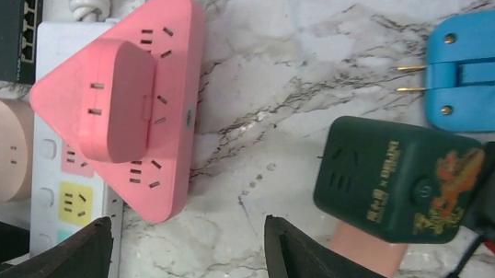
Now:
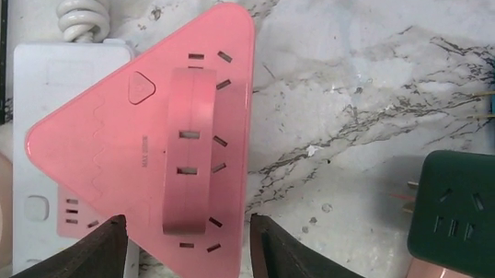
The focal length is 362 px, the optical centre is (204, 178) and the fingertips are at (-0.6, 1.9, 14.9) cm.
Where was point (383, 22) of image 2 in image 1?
[329, 1]
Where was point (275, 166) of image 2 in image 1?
[231, 128]
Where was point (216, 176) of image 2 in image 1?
[157, 127]
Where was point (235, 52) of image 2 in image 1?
[177, 27]
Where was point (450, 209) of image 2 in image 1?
[338, 166]
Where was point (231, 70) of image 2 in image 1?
[172, 42]
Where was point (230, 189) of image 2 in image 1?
[169, 139]
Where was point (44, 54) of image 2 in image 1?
[57, 31]
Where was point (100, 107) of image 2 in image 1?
[79, 70]
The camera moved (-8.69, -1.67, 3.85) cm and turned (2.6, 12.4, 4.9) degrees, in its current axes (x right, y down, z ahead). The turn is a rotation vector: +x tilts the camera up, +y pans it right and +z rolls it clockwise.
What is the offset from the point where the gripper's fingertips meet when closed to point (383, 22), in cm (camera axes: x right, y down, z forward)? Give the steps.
Match in image 1: (329, 1)
Lens distortion: small
Corrected for the turn = (329, 1) rotated by (-2.6, -12.4, -4.9) degrees = (231, 22)
Disparity in x = 231 - 383 = -152 px
Pixels from centre = 231 - 204 = 27 px
Depth = (focal length × move right - pixels from centre × move ahead) / disparity = (362 × (-8.69) - 27 × 3.85) / (-152) = (-3145.78 - 103.95) / (-152) = -3249.73 / (-152) = 21.4 cm
Right of the camera = (x - centre x) × depth / focal length = (383 - 204) × 21.4 / 362 = 10.6 cm
Down from the camera = (y - centre y) × depth / focal length = (22 - 178) × 21.4 / 362 = -9.2 cm
Offset = (right, down, depth) - fingertips = (10.6, -9.2, 21.4) - (-0.6, 1.9, 14.9) = (11.2, -11.1, 6.5) cm
Between the fingers? no
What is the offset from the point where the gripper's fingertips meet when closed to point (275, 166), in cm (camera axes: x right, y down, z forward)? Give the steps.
Match in image 1: (231, 128)
Lens distortion: small
Corrected for the turn = (231, 128) rotated by (-2.6, -12.4, -4.9) degrees = (149, 146)
Disparity in x = 149 - 275 = -126 px
Pixels from centre = 149 - 204 = -55 px
Depth = (focal length × move right - pixels from centre × move ahead) / disparity = (362 × (-8.69) - (-55) × 3.85) / (-126) = (-3145.78 - (-211.75)) / (-126) = -2934.03 / (-126) = 23.3 cm
Right of the camera = (x - centre x) × depth / focal length = (275 - 204) × 23.3 / 362 = 4.6 cm
Down from the camera = (y - centre y) × depth / focal length = (166 - 178) × 23.3 / 362 = -0.8 cm
Offset = (right, down, depth) - fingertips = (4.6, -0.8, 23.3) - (-0.6, 1.9, 14.9) = (5.2, -2.7, 8.4) cm
Between the fingers? no
